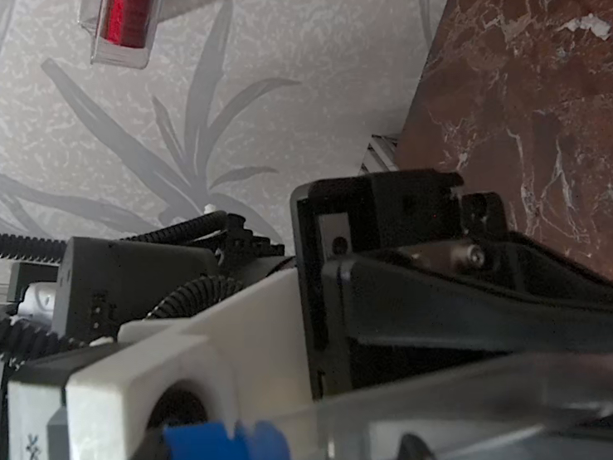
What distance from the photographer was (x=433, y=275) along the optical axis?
147 mm

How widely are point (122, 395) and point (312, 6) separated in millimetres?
630

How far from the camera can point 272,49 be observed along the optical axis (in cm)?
68.4

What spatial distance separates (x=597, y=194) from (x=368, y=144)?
390 mm

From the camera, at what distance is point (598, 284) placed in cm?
14.6

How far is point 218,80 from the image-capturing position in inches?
27.08

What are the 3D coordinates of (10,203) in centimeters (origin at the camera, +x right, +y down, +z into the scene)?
(-38.0, -3.4, 70.2)

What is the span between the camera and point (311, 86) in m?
0.72

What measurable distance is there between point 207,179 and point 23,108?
0.25m

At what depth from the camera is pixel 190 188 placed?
761 mm

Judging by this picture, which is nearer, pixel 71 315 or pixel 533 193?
pixel 71 315

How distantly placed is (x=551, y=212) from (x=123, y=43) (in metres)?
0.41

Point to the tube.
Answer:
(533, 393)

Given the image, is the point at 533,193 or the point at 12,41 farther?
the point at 12,41

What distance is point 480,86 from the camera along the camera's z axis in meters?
0.57

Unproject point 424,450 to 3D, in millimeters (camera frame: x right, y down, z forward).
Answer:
(18, 31, 94)

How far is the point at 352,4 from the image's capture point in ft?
2.22
